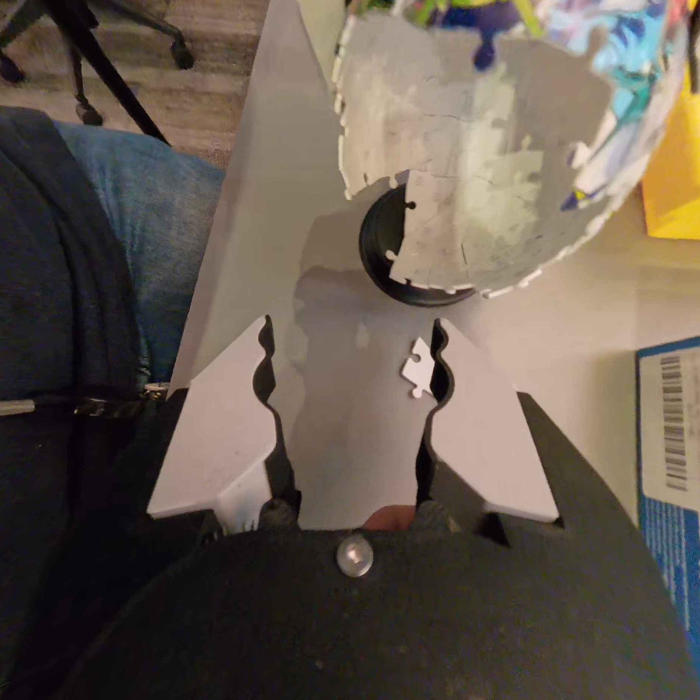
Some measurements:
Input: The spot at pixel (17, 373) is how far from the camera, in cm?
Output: I'd say 14.1cm.
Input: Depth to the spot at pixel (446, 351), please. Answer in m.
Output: Roughly 0.107m from the viewpoint.
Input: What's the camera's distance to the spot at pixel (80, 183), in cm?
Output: 21.8cm or so.
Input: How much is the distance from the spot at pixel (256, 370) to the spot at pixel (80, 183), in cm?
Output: roughly 24.0cm
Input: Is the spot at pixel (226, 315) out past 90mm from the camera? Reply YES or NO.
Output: YES
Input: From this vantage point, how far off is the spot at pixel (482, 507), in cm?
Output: Somewhere near 6.1cm.
